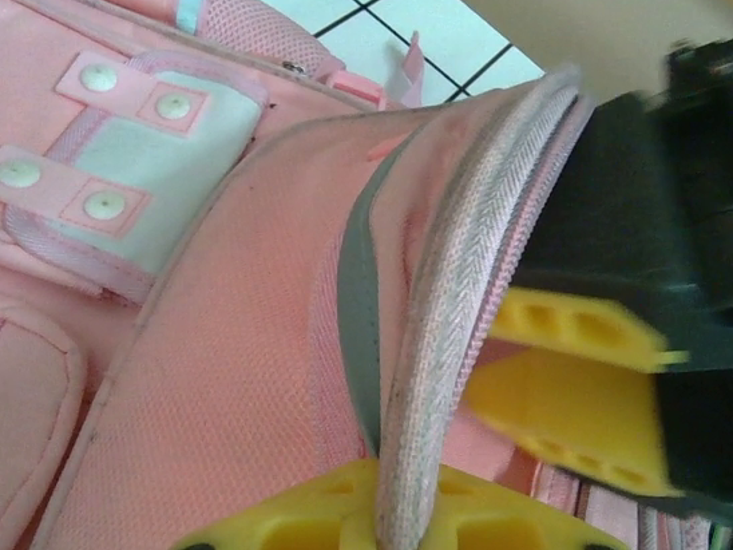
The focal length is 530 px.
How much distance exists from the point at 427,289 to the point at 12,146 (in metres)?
0.209

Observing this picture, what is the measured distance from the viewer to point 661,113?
11.6 centimetres

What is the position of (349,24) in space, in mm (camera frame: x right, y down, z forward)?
(-12, -188, 404)

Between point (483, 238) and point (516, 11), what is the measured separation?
1.621 feet

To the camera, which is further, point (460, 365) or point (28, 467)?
point (28, 467)

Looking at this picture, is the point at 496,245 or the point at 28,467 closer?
the point at 496,245

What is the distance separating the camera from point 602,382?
154 mm

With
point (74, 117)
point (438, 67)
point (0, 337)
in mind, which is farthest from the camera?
point (438, 67)

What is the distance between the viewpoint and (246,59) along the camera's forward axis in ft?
0.863

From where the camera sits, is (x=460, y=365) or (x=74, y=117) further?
(x=74, y=117)

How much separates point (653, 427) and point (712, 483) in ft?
0.060

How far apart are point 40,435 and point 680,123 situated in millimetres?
204

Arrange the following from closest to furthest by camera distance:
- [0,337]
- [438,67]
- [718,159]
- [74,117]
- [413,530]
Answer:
[413,530] → [718,159] → [0,337] → [74,117] → [438,67]

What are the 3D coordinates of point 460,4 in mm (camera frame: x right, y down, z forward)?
(82, -235, 466)

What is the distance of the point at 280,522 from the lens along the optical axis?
0.070 meters

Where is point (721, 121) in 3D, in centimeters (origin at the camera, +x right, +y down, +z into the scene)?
(7.6, -3.3, 11.1)

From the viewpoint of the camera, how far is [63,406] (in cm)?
17.8

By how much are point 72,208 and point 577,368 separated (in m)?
0.192

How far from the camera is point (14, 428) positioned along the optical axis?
172 millimetres

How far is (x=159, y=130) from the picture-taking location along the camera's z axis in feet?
0.763

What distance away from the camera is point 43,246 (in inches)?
7.74

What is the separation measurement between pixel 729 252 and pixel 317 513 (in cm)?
8.0

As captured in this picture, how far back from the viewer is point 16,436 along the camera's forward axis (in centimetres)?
17.1
